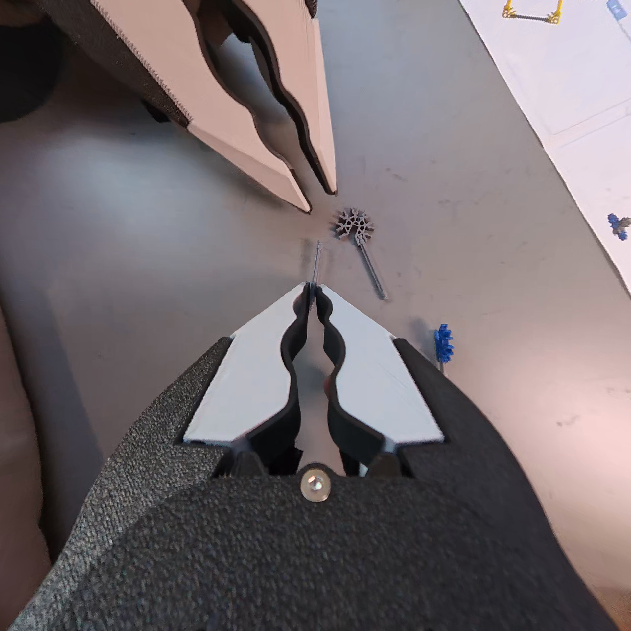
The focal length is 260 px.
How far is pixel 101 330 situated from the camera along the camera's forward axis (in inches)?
6.65

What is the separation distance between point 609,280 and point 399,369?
15.5cm

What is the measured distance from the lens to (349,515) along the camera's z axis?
0.05 metres

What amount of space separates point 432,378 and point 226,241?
14.1 cm

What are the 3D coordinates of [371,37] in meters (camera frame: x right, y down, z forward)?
(0.035, -0.174, 0.166)

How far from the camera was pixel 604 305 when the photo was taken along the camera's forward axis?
0.15 metres

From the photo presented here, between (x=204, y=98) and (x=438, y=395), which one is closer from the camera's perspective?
(x=438, y=395)

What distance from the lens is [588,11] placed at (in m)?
0.15

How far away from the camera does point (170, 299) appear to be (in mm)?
167

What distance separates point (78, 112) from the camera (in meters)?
0.18

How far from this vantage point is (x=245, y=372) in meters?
0.08

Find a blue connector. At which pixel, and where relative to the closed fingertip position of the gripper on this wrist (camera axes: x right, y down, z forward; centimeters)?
(444, 343), offset (6.8, 2.9, -1.2)

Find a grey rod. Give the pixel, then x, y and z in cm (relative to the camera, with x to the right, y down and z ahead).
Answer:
[371, 269], at (3.3, -2.7, 15.6)

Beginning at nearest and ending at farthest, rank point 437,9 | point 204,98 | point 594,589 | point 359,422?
point 359,422, point 204,98, point 594,589, point 437,9

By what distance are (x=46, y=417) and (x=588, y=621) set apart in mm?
248

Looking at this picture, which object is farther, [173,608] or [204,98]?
[204,98]

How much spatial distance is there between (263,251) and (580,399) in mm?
197

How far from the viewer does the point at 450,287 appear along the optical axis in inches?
6.04

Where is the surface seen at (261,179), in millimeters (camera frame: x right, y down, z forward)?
(-26, -66, 129)
